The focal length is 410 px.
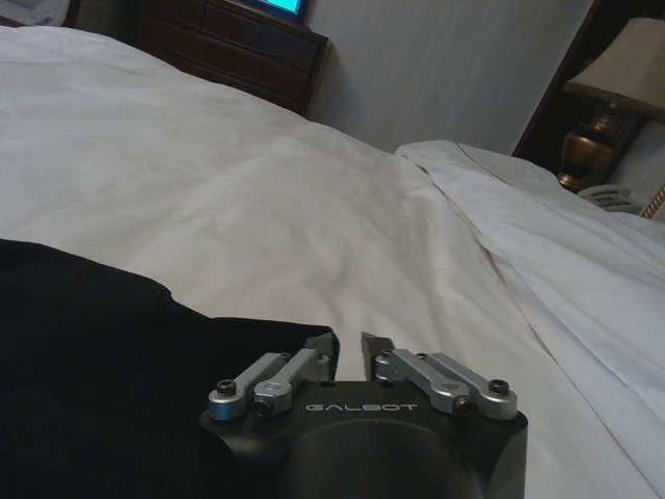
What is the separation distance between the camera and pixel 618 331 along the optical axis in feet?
1.19

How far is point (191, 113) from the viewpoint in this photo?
0.72 meters

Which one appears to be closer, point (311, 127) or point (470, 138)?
point (311, 127)

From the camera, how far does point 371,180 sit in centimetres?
72.6

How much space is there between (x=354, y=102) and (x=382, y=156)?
2.06 metres

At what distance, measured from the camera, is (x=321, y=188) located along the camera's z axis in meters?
0.57

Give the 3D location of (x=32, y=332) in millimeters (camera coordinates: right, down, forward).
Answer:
(-142, 38, 194)

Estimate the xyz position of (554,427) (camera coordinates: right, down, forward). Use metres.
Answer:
(0.168, 0.129, 0.300)

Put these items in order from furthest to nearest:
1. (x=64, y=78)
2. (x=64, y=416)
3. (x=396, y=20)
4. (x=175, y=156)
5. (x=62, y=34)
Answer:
1. (x=396, y=20)
2. (x=62, y=34)
3. (x=64, y=78)
4. (x=175, y=156)
5. (x=64, y=416)

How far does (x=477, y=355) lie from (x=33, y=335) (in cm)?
32.8

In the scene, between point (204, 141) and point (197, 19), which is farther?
point (197, 19)

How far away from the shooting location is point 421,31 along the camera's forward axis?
2813 mm

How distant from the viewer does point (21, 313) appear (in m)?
0.20

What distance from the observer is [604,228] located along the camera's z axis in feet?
1.98

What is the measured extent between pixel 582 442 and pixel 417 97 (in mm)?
3016

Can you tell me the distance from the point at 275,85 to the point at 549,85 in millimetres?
1918

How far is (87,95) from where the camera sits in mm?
622

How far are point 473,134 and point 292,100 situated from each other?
1409 mm

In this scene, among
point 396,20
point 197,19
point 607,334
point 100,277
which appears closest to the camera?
point 100,277

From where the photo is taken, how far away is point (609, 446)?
1.034 ft

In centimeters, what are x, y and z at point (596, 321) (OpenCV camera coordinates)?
(25.2, 6.4, 38.0)

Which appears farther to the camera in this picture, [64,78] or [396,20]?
[396,20]

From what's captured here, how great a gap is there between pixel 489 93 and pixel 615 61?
52.50 inches
